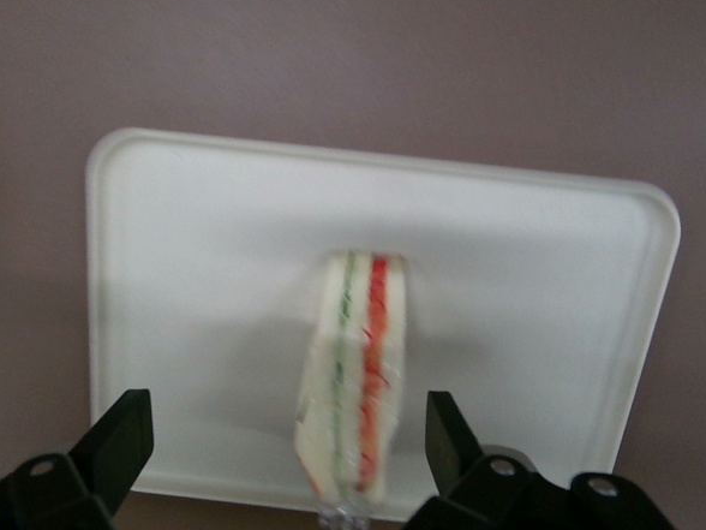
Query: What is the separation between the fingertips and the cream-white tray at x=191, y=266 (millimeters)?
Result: 179mm
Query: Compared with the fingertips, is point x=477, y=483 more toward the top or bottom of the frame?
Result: bottom
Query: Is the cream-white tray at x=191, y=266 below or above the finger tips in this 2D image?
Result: above
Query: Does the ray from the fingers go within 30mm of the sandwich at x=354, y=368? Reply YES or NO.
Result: NO
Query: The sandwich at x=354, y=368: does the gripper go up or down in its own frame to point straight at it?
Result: down
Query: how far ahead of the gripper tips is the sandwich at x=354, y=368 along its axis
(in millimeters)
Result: 95mm
